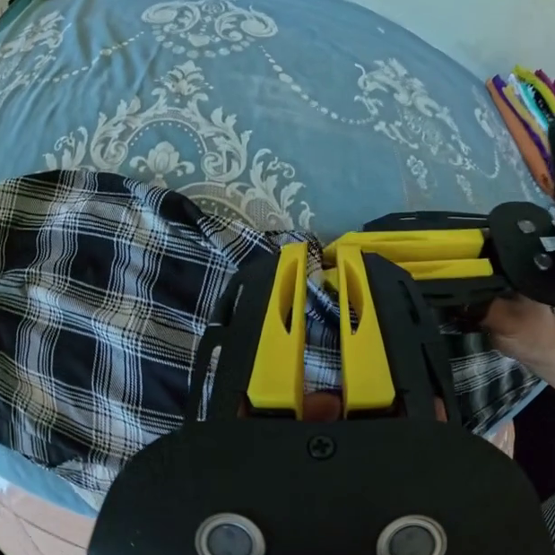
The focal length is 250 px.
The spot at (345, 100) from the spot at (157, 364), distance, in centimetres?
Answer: 44.7
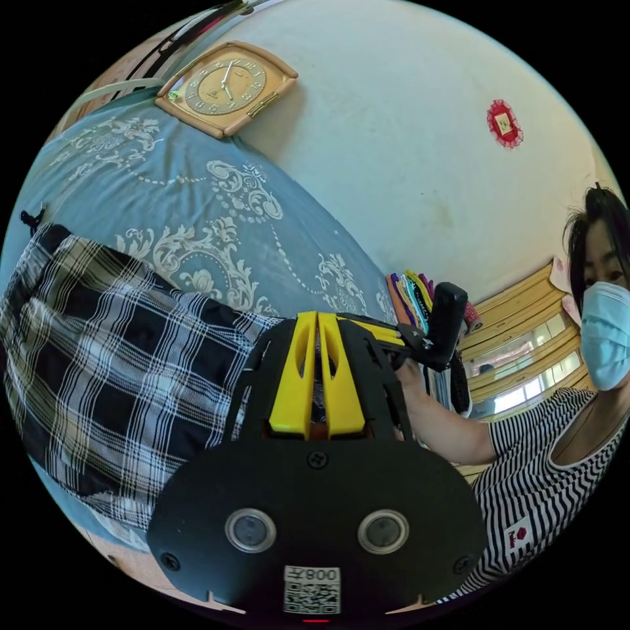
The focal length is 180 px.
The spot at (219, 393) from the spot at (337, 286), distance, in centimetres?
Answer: 49.4
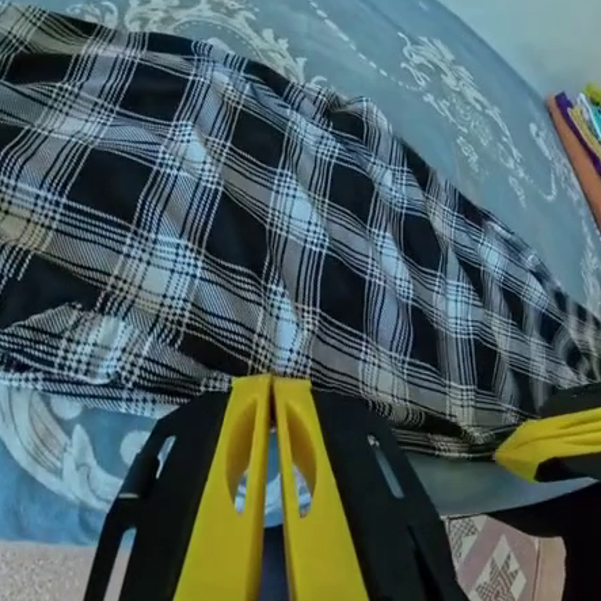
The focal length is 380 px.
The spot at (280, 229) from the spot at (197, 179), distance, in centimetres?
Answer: 6.8
